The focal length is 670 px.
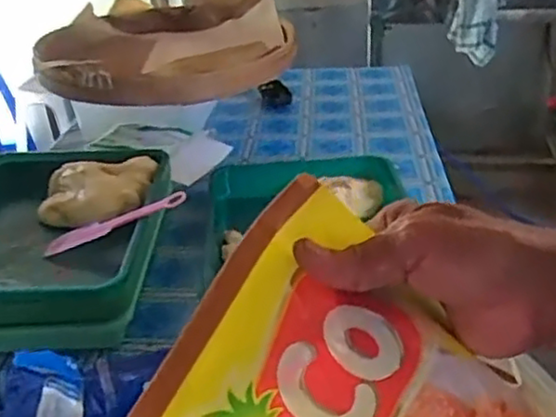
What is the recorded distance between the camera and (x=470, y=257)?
0.971 ft

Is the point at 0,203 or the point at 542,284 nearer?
the point at 542,284

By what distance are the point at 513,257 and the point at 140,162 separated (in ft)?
2.300

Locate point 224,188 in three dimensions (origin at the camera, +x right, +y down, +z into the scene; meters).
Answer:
(-0.080, -0.029, 0.999)

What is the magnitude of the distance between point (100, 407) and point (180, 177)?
57.2 cm

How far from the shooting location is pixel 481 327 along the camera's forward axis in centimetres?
30.8

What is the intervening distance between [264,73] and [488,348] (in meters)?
0.852

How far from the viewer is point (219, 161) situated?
3.602 feet

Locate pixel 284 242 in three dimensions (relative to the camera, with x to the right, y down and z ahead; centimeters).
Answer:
(0.3, 1.6, 31.7)

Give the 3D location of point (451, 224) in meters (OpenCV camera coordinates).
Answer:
(0.077, 0.007, 0.301)

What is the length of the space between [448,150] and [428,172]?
143.4cm

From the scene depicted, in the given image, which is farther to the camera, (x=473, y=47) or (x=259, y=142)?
(x=473, y=47)

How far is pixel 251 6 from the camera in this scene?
1.388 m

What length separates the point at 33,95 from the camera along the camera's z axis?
7.763 ft

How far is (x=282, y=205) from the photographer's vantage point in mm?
314

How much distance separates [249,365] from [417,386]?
0.257 feet

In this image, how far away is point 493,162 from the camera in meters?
2.382

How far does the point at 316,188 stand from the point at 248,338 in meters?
0.076

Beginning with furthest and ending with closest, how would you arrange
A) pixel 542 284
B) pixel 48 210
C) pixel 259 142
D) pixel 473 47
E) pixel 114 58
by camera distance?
pixel 473 47 > pixel 114 58 > pixel 259 142 > pixel 48 210 > pixel 542 284

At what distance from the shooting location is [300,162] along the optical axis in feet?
3.353

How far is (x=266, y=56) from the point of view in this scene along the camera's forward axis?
3.527 ft

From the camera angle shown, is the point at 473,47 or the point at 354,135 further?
the point at 473,47

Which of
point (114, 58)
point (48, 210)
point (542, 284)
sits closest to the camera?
point (542, 284)
